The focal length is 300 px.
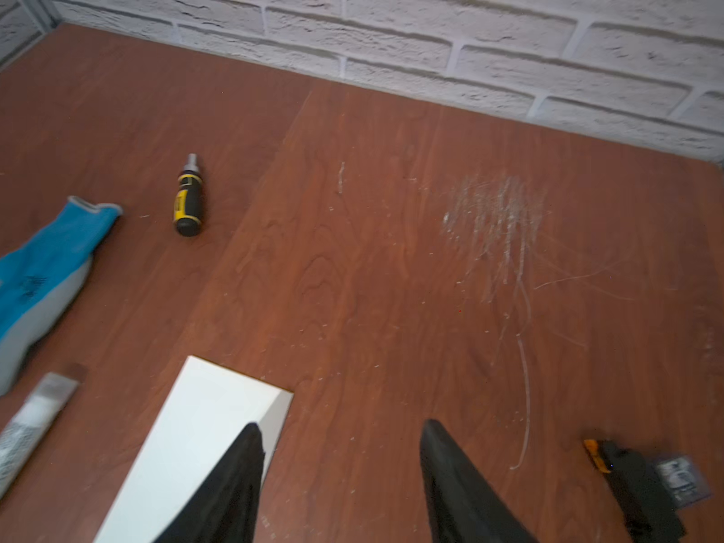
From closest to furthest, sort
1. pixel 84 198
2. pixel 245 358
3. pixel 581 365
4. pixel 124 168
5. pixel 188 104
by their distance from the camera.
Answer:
pixel 245 358 → pixel 581 365 → pixel 84 198 → pixel 124 168 → pixel 188 104

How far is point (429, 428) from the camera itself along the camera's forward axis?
92 mm

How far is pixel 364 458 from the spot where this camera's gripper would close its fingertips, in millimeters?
202

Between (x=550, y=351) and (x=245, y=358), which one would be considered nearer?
(x=245, y=358)

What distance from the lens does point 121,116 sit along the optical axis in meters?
0.436

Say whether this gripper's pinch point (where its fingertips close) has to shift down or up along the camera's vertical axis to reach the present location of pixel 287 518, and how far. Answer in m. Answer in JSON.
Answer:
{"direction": "down", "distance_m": 0.138}

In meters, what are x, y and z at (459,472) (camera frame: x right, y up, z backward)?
(0.022, -0.043, -0.073)

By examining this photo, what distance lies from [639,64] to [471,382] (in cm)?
44.5

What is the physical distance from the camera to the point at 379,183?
0.404m

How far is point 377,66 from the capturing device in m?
0.494

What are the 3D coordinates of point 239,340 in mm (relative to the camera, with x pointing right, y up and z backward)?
(-126, -66, -304)

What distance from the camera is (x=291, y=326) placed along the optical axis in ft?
1.029

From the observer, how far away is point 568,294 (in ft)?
1.147

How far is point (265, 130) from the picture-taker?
436 mm

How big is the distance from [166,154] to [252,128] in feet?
0.405

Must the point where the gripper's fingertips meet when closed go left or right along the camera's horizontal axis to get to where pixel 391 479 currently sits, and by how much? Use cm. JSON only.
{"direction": "right", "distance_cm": 3.1}

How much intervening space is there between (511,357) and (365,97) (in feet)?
1.317

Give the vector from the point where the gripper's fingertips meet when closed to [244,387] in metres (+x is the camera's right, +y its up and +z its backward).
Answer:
(-0.104, -0.054, -0.189)

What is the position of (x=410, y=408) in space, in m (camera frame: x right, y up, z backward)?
(0.043, -0.119, -0.289)

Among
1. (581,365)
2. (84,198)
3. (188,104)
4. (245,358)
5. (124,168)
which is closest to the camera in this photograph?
(245,358)

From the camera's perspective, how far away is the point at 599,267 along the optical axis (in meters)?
0.367

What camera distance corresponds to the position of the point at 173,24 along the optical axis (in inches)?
20.43

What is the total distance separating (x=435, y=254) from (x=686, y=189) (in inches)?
13.86

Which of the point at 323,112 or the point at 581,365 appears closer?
the point at 581,365

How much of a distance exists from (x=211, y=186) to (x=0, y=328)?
24.6 centimetres

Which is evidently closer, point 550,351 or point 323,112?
point 550,351

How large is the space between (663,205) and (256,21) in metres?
0.637
